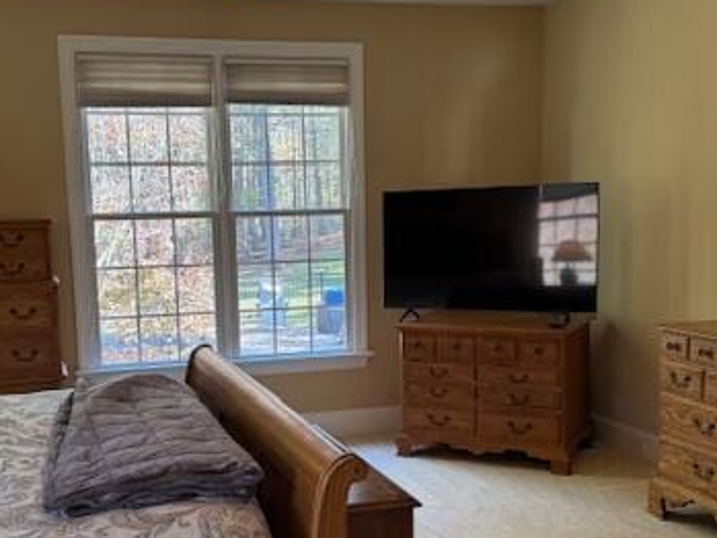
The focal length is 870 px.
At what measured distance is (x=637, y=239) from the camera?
4.99 m

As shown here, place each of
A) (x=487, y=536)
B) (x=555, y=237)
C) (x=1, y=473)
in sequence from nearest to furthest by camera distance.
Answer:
(x=1, y=473) < (x=487, y=536) < (x=555, y=237)

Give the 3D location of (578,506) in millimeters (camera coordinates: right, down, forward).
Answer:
(1045, 1137, 4205)

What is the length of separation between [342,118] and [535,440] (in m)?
2.24

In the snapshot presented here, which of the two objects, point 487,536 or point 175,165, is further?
point 175,165

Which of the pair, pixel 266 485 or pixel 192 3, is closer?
pixel 266 485

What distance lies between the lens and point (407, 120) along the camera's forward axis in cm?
552

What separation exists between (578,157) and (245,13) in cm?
219

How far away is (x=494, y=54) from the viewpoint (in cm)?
569

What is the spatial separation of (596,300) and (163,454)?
334 cm

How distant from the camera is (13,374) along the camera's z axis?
14.3 feet

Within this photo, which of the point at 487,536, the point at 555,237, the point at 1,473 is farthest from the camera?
the point at 555,237

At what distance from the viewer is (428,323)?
4.98 m

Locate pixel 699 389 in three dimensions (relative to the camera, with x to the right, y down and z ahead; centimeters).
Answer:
(145, 52, 382)

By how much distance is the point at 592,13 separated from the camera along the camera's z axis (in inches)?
209

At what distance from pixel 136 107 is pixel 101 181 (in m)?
0.47

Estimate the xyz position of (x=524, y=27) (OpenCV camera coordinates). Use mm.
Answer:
(1048, -1532, 5736)

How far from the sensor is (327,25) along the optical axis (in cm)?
531

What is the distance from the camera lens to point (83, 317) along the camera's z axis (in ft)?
16.1

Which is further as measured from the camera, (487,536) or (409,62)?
(409,62)

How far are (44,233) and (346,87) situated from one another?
2033mm

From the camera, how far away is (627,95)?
5041 millimetres

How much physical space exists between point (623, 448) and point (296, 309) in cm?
209
